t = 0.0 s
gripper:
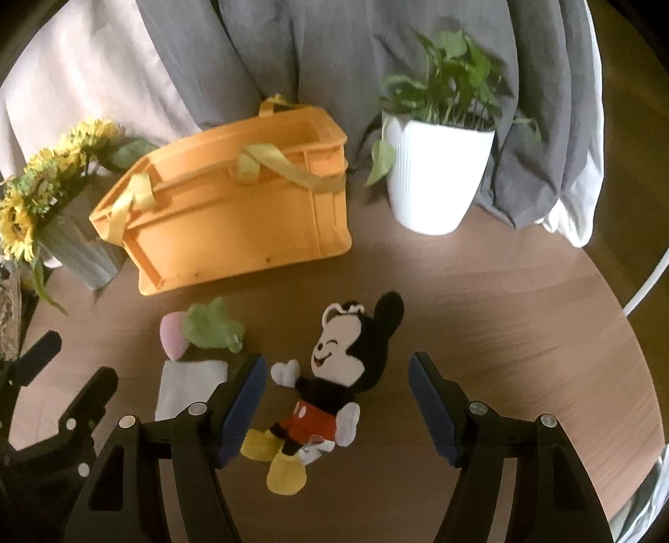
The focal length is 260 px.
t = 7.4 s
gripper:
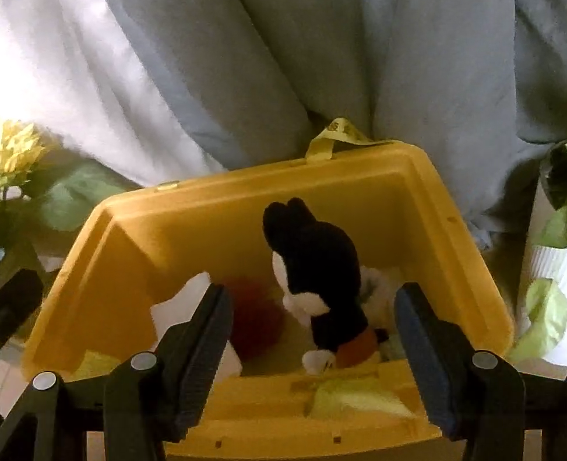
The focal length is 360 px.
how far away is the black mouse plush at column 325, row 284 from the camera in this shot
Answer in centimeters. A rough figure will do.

22 centimetres

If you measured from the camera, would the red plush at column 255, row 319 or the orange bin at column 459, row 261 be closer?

The orange bin

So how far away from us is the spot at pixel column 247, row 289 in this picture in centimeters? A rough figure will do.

32 centimetres

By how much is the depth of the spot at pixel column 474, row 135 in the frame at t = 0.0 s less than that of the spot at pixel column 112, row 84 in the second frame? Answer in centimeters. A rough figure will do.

8 centimetres

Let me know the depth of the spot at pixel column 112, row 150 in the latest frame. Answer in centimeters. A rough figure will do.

31 centimetres

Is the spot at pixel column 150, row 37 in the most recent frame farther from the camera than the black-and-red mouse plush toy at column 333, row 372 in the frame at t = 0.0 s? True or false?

True

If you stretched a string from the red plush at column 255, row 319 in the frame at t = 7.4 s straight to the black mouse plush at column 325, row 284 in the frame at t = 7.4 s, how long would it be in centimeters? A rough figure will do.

12 centimetres

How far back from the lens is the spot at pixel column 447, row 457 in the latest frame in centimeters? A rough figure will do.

21 centimetres

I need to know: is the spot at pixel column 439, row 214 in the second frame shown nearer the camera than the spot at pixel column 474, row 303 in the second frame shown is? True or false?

False

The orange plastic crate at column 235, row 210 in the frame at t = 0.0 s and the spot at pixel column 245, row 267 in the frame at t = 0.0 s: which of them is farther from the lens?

The spot at pixel column 245, row 267 in the frame at t = 0.0 s

